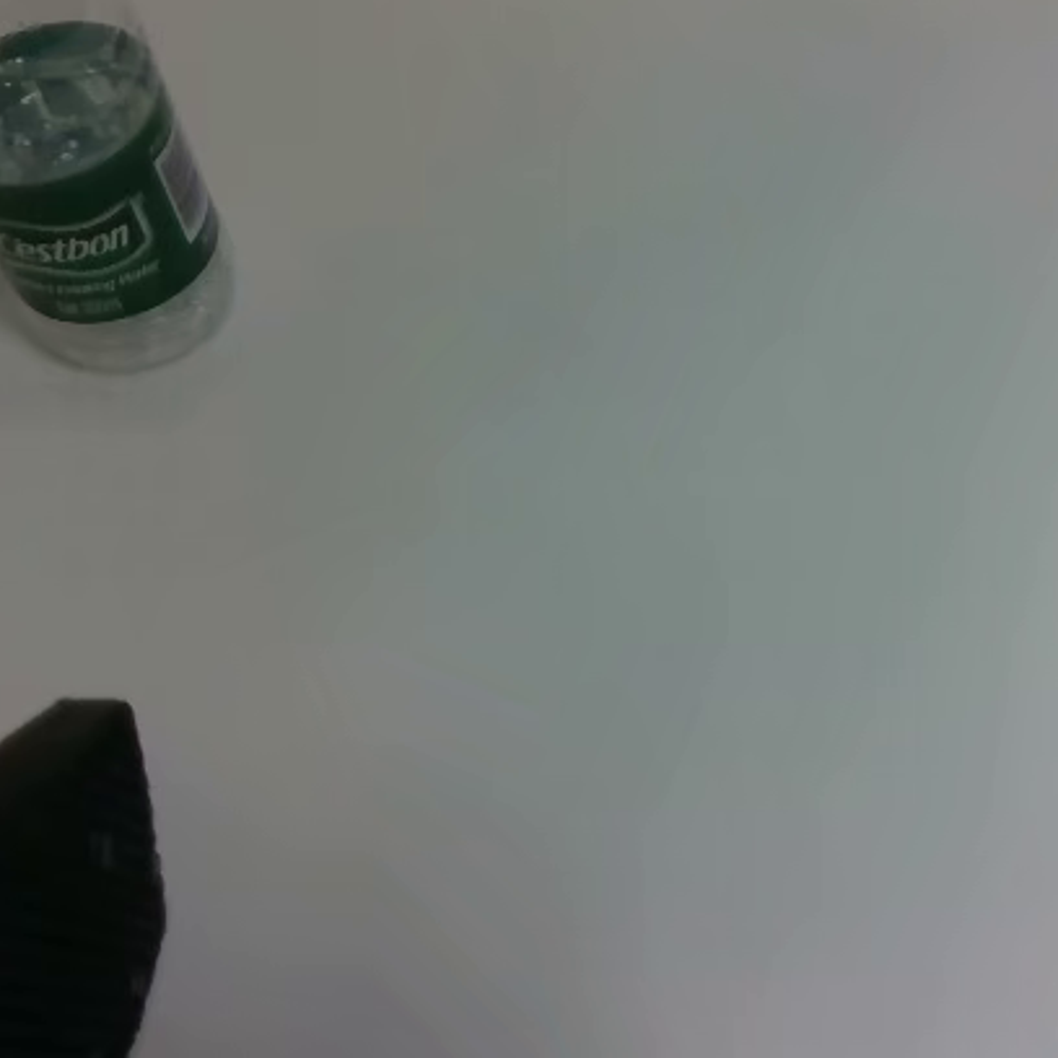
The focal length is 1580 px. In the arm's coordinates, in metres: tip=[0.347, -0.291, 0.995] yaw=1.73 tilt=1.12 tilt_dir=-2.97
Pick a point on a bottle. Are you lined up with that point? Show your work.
Bottle: pixel (66, 177)
Spot straight below the gripper: below the image
Error right in the image: about -0.143 m
Error up in the image: about 0.228 m
Image right, in the arm's axes = (cos(yaw), sin(yaw)) = (cos(1.73), sin(1.73)) = (-0.159, 0.987)
Image up, in the arm's axes = (-sin(yaw), cos(yaw)) = (-0.987, -0.159)
Move = error right * image right + error up * image up = -0.143 * (-0.159, 0.987) + 0.228 * (-0.987, -0.159) = (-0.202, -0.177) m
Goal = tip + move = (0.347, -0.291) + (-0.202, -0.177) = (0.145, -0.468) m
Distance to move = sqrt((-0.202)^2 + (-0.177)^2) = 0.269 m
Lined up (within 0.02 m)? 0.269 >= 0.02, so no
